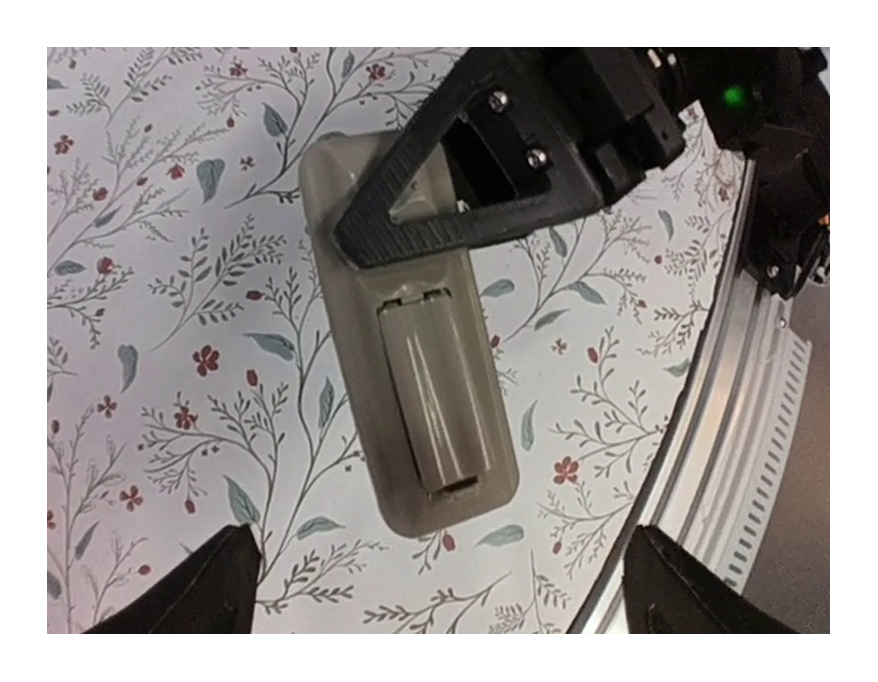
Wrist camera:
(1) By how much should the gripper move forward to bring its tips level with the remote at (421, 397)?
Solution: 59 millimeters.
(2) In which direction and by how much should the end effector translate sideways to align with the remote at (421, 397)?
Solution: Left by 6 millimeters.
